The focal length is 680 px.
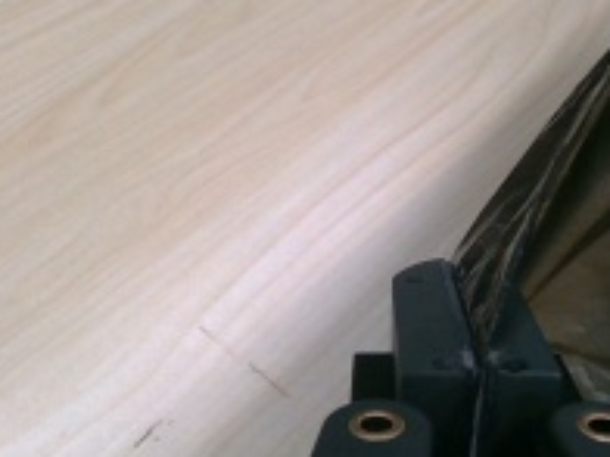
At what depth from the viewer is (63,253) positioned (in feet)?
0.950

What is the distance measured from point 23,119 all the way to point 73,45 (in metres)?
0.055

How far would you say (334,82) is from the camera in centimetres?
35.4

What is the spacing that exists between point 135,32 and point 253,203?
0.131 meters

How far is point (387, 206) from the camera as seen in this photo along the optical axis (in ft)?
1.005

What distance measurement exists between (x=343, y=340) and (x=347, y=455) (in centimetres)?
20.4

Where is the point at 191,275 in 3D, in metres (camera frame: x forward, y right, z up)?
(0.284, -0.046, -0.020)

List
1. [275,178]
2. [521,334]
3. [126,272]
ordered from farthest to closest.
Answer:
[275,178], [126,272], [521,334]

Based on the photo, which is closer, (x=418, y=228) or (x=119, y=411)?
(x=119, y=411)

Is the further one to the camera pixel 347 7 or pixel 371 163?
pixel 347 7

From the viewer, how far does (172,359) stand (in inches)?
10.27

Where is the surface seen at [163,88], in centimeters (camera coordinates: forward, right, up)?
(34.9, -6.9, 6.9)

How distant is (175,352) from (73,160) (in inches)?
4.36

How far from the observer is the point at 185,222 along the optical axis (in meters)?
0.299

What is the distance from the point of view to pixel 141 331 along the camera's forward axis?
26.8 centimetres

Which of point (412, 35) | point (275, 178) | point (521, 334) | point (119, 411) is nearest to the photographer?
point (521, 334)

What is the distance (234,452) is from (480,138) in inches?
7.56

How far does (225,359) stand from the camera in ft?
0.857

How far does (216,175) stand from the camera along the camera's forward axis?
1.035ft

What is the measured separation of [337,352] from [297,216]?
0.226 ft

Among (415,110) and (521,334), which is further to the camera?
(415,110)

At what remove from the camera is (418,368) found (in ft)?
0.257

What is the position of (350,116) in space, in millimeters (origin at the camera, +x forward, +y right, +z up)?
(340, 24, 55)
